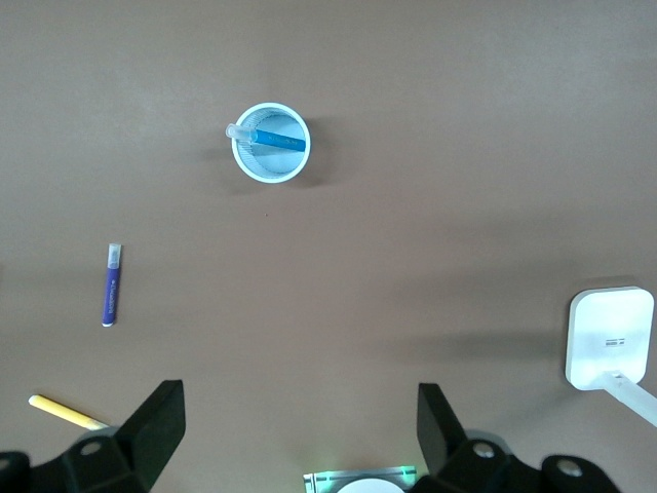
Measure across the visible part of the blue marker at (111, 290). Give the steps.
Physical size ≈ 13.1 cm
Opposite edges: (108, 326), (116, 243)
Size in pixels = √((116 - 108)² + (326 - 243)²) = 83 px
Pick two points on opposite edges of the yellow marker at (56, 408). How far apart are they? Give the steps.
Physical size ≈ 12.6 cm
Opposite edges: (29, 397), (102, 428)
Size in pixels = √((102 - 29)² + (428 - 397)²) = 79 px
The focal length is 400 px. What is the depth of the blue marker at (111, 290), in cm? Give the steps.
Distance from the camera = focal length · physical size / size in pixels = 400 · 13.1 / 83 = 63.1 cm
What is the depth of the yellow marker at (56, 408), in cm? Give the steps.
Distance from the camera = focal length · physical size / size in pixels = 400 · 12.6 / 79 = 63.8 cm
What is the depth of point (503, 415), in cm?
65.2
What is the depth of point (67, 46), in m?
0.521
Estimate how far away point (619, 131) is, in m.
0.543
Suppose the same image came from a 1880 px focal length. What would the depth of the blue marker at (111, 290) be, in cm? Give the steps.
Distance from the camera = focal length · physical size / size in pixels = 1880 · 13.1 / 83 = 296.7 cm
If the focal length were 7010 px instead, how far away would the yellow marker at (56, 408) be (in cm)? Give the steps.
Distance from the camera = focal length · physical size / size in pixels = 7010 · 12.6 / 79 = 1118.1 cm
